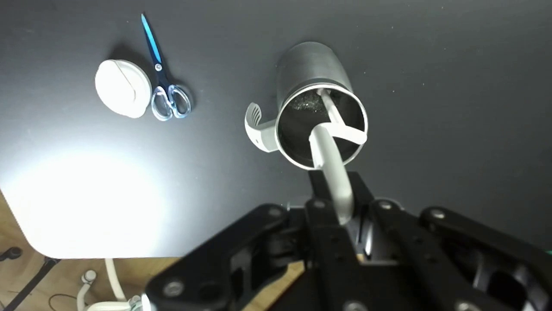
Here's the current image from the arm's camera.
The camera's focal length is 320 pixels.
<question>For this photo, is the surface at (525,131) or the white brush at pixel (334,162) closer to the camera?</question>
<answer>The white brush at pixel (334,162)</answer>
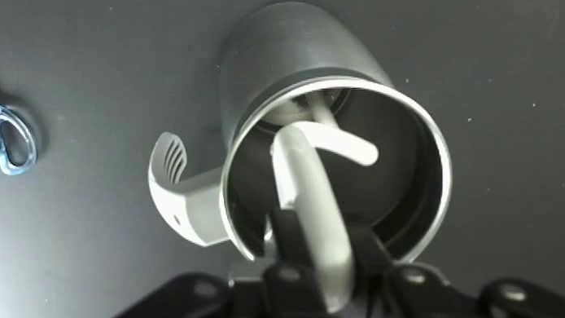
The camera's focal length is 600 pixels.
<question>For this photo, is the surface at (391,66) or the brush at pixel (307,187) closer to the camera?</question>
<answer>The brush at pixel (307,187)</answer>
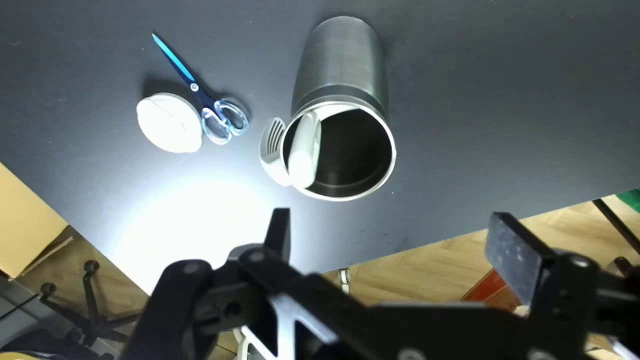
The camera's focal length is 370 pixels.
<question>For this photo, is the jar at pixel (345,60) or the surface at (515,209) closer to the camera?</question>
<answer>The jar at pixel (345,60)</answer>
